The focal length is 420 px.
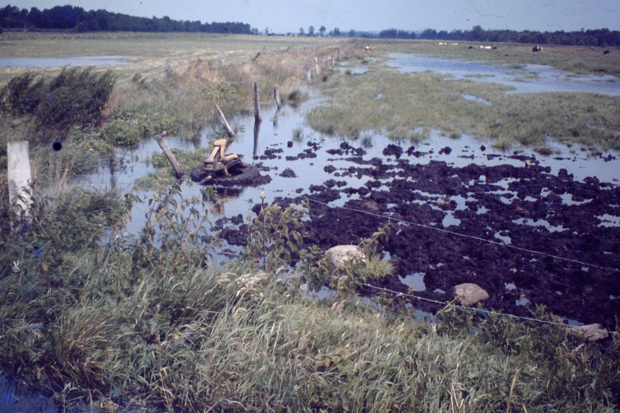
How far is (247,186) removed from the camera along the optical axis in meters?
9.91

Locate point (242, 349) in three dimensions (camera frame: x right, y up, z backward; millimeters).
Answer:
(-515, -1103, -3193)

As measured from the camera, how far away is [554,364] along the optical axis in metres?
3.66

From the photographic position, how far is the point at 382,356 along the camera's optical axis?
10.9 feet

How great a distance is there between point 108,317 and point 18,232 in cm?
188

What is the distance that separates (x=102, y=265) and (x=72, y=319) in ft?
2.80

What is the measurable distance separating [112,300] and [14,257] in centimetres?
109

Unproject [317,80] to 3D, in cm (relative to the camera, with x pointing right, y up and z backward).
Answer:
(58, 944, -3103)

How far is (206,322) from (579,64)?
57009 mm

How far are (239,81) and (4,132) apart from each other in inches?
592

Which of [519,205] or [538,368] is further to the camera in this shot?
[519,205]

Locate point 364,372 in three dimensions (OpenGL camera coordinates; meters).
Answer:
(0.41, -1.25, -3.13)

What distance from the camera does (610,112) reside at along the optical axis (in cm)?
1948

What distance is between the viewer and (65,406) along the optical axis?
3.02m

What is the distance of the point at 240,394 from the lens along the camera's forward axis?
9.96ft

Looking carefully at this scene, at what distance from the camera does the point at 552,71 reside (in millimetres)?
45594

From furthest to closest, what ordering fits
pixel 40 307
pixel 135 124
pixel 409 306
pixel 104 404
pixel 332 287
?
pixel 135 124 > pixel 409 306 > pixel 332 287 > pixel 40 307 > pixel 104 404

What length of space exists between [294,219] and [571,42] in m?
79.5

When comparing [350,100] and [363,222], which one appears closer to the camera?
[363,222]

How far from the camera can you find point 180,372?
3.24 meters

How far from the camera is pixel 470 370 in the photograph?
3295 millimetres

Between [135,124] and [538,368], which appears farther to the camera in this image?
[135,124]

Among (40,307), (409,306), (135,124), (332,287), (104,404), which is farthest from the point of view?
(135,124)
